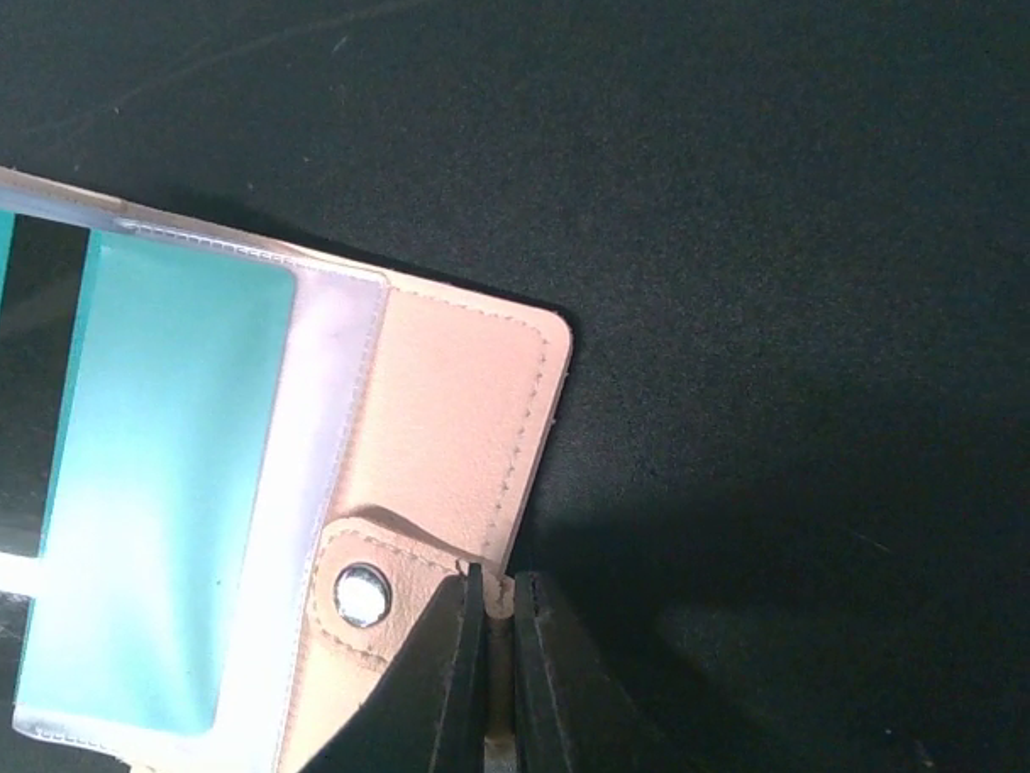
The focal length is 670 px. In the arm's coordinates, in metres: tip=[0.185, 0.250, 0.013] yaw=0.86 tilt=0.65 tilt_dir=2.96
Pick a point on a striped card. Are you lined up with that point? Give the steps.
Striped card: at (14, 395)
Where the gripper would land, going straight down: (500, 609)
Gap right in the picture ≈ -0.084 m
Gap up in the picture ≈ 0.032 m
Picture right, in the arm's axes = (cos(yaw), sin(yaw)) = (cos(0.86), sin(0.86)) = (0.652, 0.758)
Picture up, in the arm's axes = (-sin(yaw), cos(yaw)) = (-0.758, 0.652)
Move = gap right × picture right + gap up × picture up = -0.084 × (0.652, 0.758) + 0.032 × (-0.758, 0.652) = (-0.079, -0.043) m
Target = tip + move = (0.185, 0.250) + (-0.079, -0.043) = (0.106, 0.207) m
Length of the move = √((-0.079)² + (-0.043)²) = 0.090 m
Lined up (within 0.02 m)? 0.090 ≥ 0.02, so no
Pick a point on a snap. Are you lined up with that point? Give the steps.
Snap: at (358, 594)
Where the gripper would land, going straight down: (500, 609)
Gap right in the picture ≈ -0.024 m
Gap up in the picture ≈ 0.000 m
Picture right, in the arm's axes = (cos(yaw), sin(yaw)) = (cos(0.86), sin(0.86)) = (0.652, 0.758)
Picture up, in the arm's axes = (-sin(yaw), cos(yaw)) = (-0.758, 0.652)
Move = gap right × picture right + gap up × picture up = -0.024 × (0.652, 0.758) + 0.000 × (-0.758, 0.652) = (-0.016, -0.018) m
Target = tip + move = (0.185, 0.250) + (-0.016, -0.018) = (0.169, 0.232) m
Length of the move = √((-0.016)² + (-0.018)²) = 0.024 m
Lined up (within 0.02 m)? 0.024 ≥ 0.02, so no
